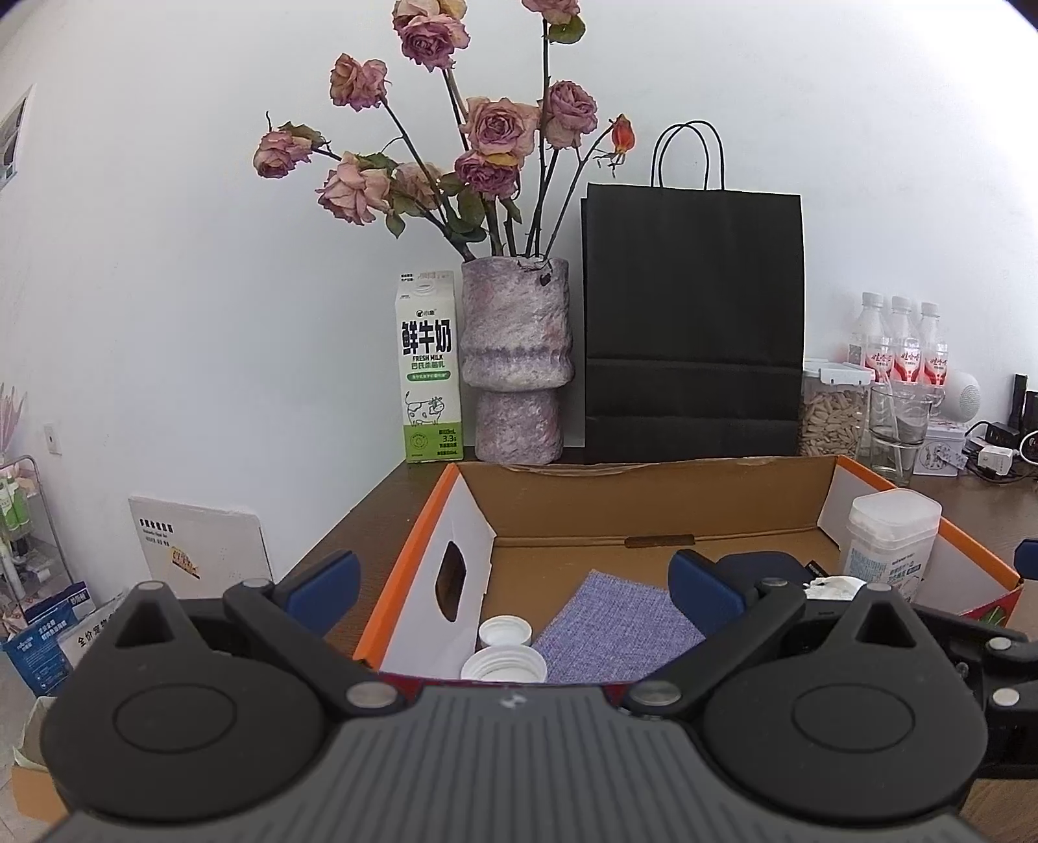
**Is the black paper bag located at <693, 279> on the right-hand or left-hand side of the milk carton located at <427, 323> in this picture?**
right

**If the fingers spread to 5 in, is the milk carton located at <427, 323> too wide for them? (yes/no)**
No

